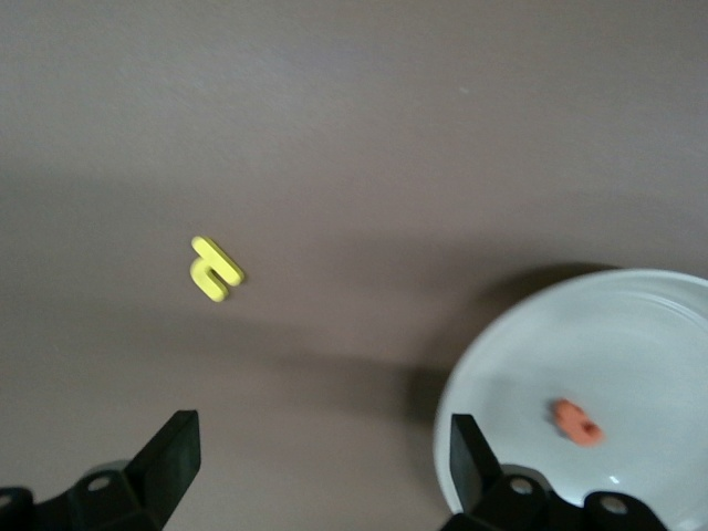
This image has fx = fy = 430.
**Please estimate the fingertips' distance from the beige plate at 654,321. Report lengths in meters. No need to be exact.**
0.19 meters

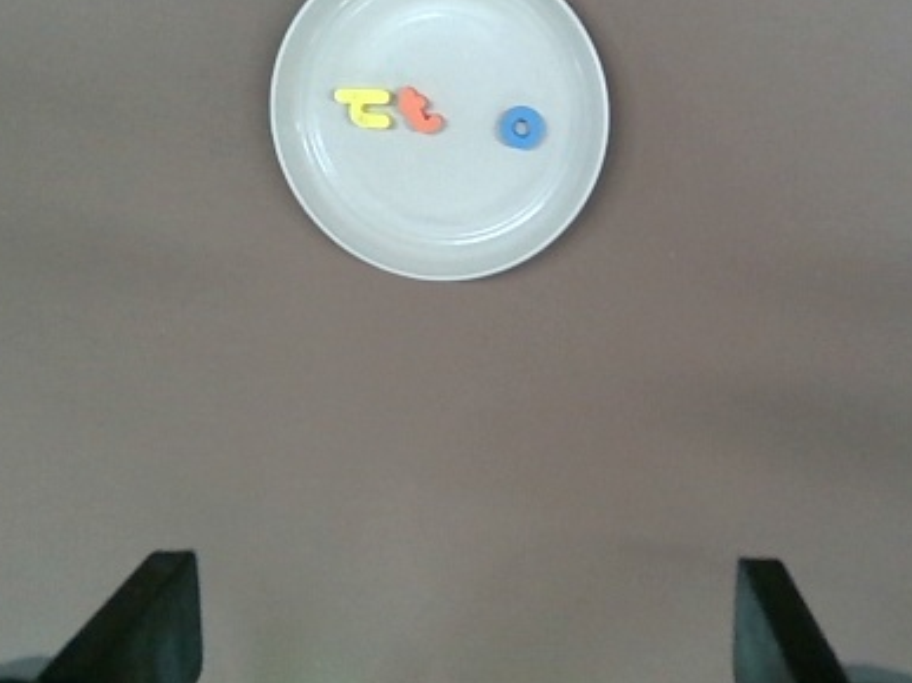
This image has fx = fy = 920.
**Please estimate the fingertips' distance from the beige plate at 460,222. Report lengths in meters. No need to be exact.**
0.41 meters

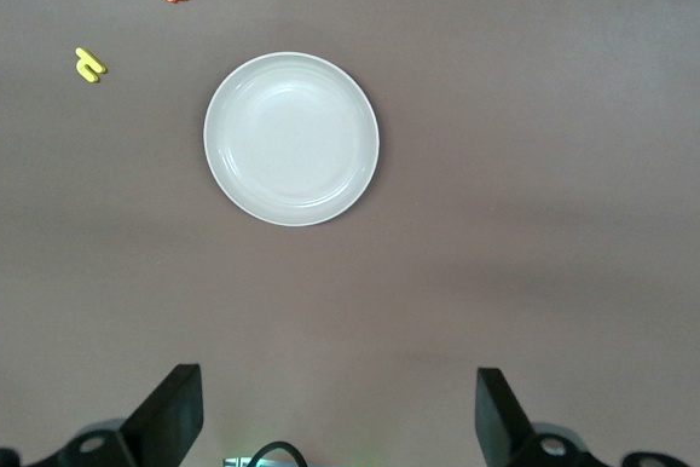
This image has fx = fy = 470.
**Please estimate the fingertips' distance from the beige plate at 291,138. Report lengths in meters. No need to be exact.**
0.42 meters

